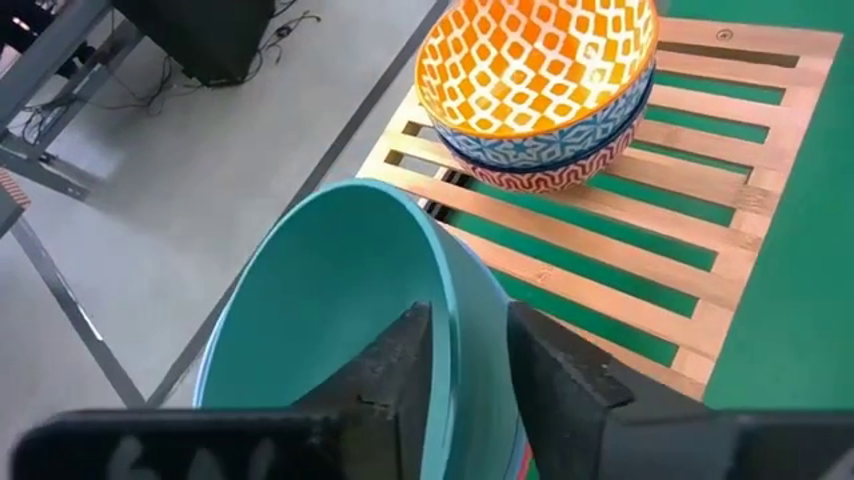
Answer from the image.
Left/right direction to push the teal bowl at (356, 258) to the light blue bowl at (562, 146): right.
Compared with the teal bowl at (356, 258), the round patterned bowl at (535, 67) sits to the right in the photo.
